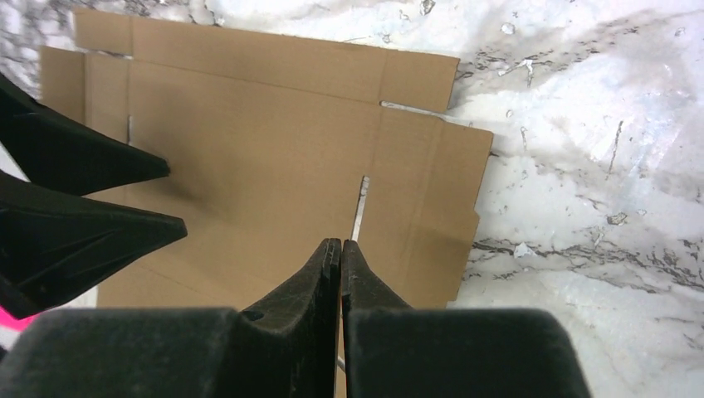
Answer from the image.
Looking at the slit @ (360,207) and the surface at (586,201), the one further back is the slit @ (360,207).
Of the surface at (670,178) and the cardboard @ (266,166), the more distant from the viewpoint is the cardboard @ (266,166).
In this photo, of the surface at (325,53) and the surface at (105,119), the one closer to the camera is the surface at (325,53).
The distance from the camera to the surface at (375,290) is 9.0cm.
